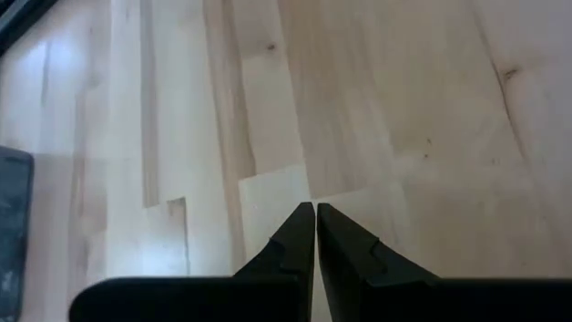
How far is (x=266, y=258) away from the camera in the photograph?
2.54 inches

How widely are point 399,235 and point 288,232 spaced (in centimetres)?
6.5

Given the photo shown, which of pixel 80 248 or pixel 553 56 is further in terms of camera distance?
pixel 80 248

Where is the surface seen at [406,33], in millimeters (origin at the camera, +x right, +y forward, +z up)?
(56, 136, 59)

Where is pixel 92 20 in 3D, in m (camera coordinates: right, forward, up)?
(-0.197, 0.300, 0.143)

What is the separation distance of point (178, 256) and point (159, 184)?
0.052m

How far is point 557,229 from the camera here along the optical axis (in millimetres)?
98

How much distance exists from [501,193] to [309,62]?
10.8 cm

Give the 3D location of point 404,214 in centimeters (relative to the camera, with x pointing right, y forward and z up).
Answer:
(5.0, 12.3, -2.3)

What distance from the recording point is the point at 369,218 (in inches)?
5.12

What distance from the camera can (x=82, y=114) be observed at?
277 millimetres

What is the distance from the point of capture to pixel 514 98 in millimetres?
111

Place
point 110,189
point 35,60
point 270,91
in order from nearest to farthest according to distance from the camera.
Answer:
point 270,91 < point 110,189 < point 35,60

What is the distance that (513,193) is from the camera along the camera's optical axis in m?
0.106

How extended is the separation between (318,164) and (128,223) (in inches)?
6.04

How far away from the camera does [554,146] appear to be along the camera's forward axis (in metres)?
0.102

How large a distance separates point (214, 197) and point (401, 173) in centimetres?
10.7

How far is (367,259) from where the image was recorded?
64mm

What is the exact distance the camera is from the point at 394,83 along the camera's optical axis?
135 mm

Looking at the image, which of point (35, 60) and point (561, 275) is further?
point (35, 60)

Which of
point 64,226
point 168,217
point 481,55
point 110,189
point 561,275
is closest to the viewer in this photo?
point 561,275

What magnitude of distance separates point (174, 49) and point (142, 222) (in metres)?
0.129
